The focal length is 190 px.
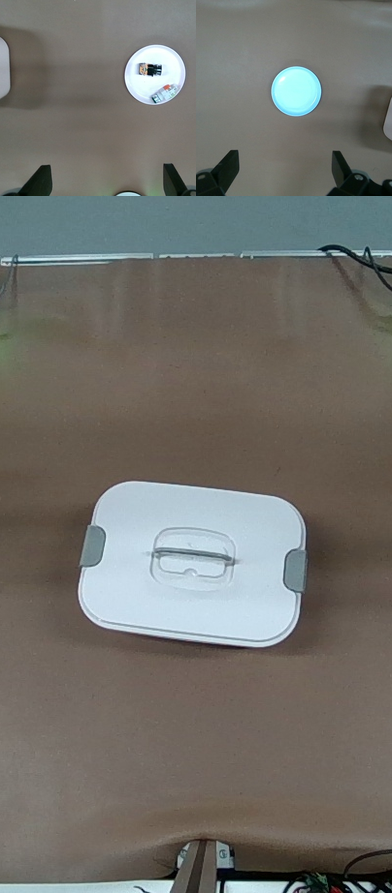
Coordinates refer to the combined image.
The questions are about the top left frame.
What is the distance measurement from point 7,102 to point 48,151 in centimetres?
22.1

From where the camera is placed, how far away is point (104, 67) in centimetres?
59.5

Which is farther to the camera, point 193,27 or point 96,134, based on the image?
point 96,134

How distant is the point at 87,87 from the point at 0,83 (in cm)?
24.9

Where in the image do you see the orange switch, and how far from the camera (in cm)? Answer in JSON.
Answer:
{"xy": [150, 69], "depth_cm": 55.0}

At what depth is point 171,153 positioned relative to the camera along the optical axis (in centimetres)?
65.2

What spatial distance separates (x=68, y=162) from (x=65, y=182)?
9.4 cm

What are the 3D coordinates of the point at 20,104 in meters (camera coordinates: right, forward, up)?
(-0.259, 0.669, -0.021)

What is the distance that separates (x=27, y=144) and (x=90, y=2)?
1.721 feet

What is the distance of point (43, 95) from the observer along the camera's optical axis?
2.129 ft

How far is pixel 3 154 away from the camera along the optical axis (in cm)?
73.9

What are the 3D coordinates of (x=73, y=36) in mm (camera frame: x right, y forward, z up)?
(-71, 581, 185)

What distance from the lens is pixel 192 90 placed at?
22.77 inches

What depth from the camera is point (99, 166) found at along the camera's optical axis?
2.311 feet

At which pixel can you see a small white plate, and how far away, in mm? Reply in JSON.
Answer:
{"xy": [157, 55], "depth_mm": 557}

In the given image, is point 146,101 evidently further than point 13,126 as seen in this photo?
No

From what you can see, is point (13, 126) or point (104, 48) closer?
point (104, 48)

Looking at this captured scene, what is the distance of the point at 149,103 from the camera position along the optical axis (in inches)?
23.36

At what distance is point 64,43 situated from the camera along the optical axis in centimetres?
59.1
